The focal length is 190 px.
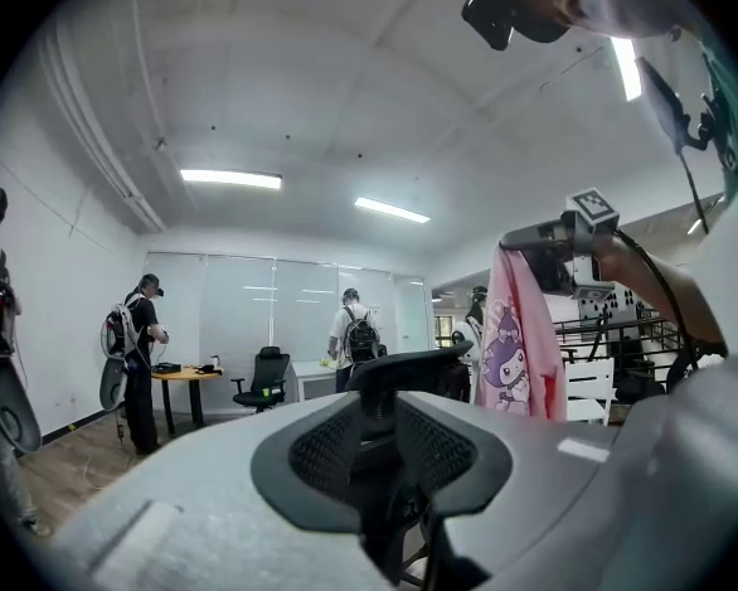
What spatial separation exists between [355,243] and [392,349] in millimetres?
2228

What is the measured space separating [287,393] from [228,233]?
2.776 m

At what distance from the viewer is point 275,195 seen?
314.6 cm

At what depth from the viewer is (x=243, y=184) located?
2.659m

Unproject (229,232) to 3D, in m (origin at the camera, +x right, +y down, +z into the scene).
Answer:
(-2.314, -1.055, 2.707)

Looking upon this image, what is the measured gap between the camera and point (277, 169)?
8.568 feet

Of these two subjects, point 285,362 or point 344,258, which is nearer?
point 285,362

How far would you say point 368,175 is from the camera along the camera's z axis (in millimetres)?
3027

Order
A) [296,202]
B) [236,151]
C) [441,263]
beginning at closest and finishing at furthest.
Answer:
[236,151]
[296,202]
[441,263]

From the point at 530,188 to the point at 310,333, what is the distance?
14.794 feet

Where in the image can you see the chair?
[411, 364]

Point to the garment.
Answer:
[523,348]

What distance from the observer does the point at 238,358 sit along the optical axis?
2.447 metres

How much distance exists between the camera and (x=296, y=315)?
9.774 feet

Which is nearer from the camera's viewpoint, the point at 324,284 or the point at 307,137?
the point at 307,137

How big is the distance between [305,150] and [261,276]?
6.773 ft

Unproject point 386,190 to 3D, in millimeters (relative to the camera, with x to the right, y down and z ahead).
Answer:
(316, -2028, 3412)

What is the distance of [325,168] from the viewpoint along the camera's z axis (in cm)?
277.5

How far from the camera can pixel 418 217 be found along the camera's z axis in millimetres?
2848
